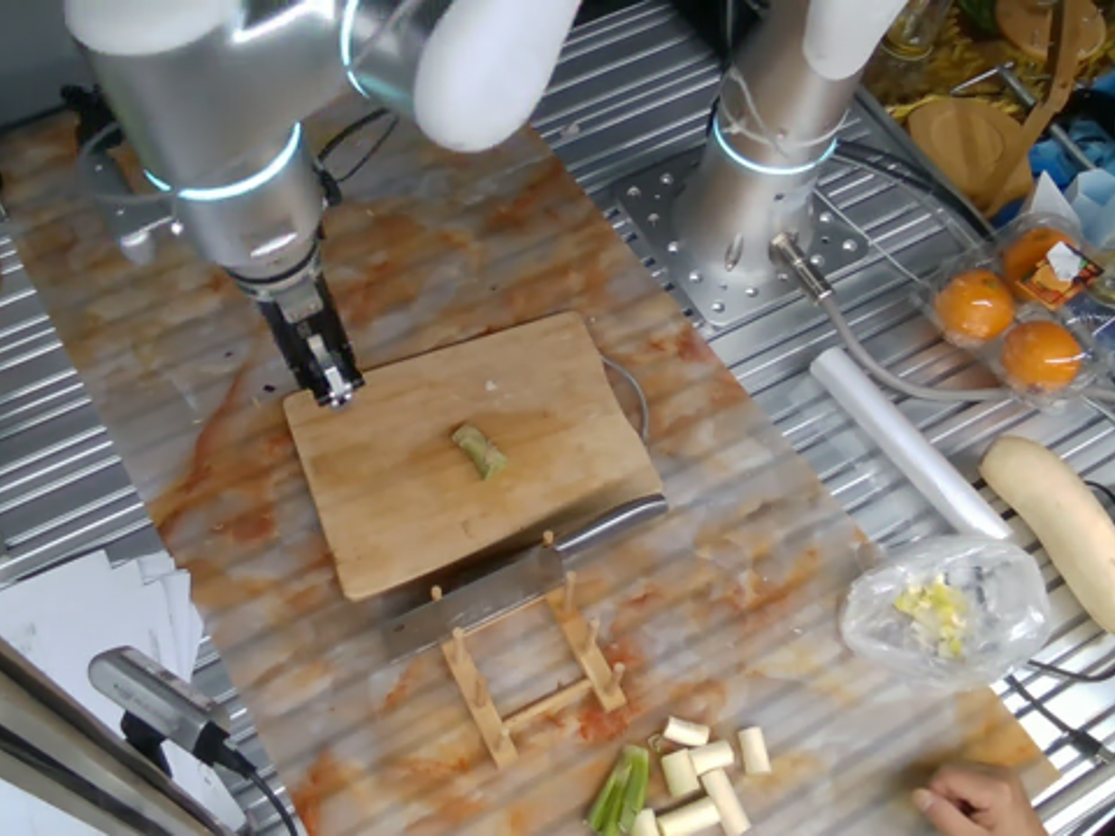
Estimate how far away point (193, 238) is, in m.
0.696
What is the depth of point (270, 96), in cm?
61.3
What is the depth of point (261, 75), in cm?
59.4
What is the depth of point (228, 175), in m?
0.634
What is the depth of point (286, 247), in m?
0.703
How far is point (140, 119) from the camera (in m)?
0.596
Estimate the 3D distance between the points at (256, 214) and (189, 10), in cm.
15.0
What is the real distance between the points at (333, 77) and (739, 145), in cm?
57.0
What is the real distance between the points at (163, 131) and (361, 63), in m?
0.117
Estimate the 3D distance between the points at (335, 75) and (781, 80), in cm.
52.0
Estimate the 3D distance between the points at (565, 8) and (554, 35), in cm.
1.6
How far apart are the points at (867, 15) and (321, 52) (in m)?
0.527
